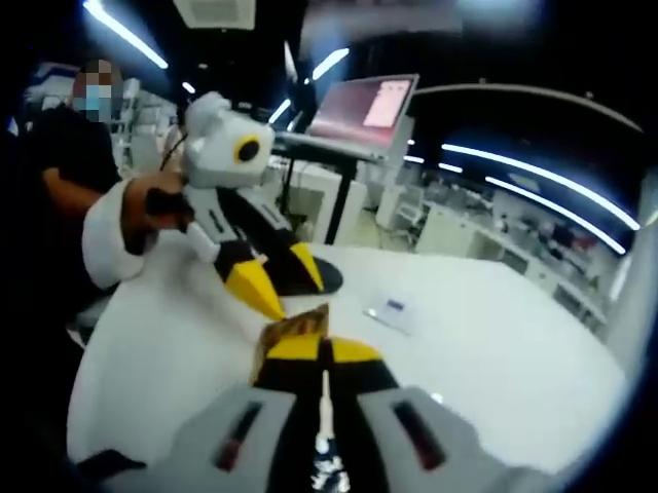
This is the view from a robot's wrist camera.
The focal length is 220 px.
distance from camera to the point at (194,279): 8.2 inches
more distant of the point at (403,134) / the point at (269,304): The point at (403,134)
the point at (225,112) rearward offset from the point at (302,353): 2.0 inches
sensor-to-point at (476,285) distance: 16.3 inches
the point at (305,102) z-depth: 43.6 inches
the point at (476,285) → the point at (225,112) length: 21.8 inches
